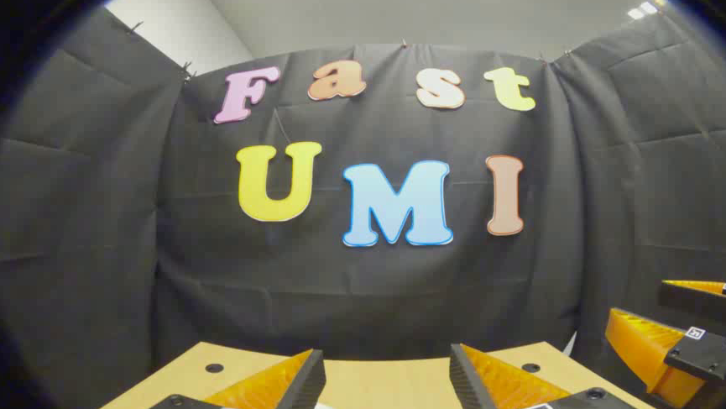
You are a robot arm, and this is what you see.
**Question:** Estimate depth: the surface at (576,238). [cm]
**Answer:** 64.7cm

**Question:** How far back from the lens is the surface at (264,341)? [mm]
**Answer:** 661mm

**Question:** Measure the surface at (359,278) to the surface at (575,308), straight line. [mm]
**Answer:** 710mm

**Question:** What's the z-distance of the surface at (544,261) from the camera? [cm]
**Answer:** 64.8cm

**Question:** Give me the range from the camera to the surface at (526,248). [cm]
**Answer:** 66.1cm

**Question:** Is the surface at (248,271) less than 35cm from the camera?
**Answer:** no

